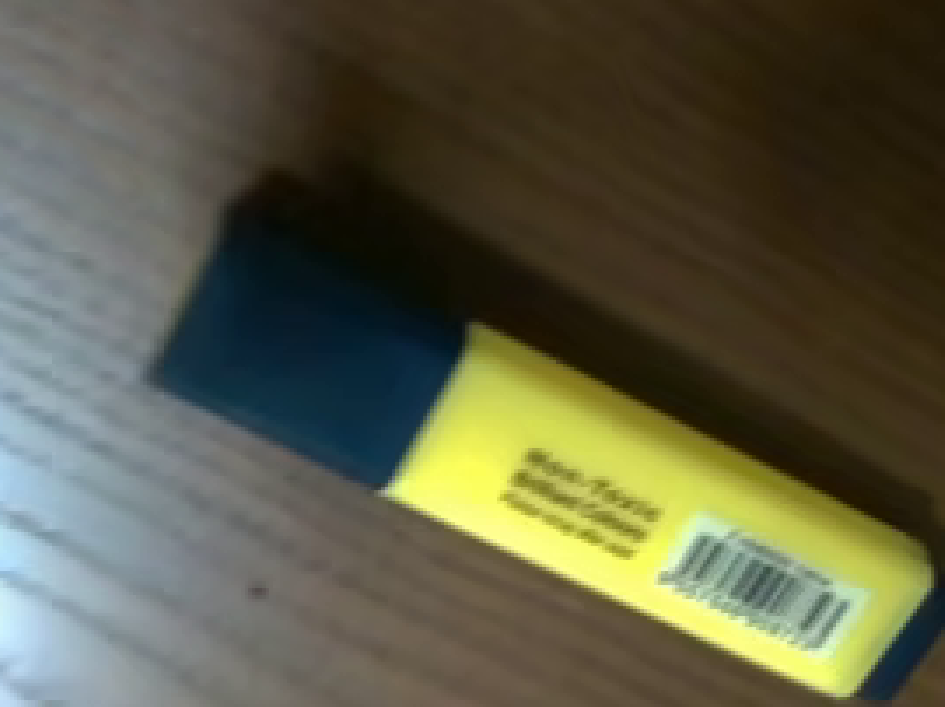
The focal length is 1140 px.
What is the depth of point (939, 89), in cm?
14.8
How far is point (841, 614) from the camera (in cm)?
15.6
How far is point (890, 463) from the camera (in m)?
0.17
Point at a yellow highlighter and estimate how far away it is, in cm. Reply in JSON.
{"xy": [376, 383], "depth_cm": 13.9}
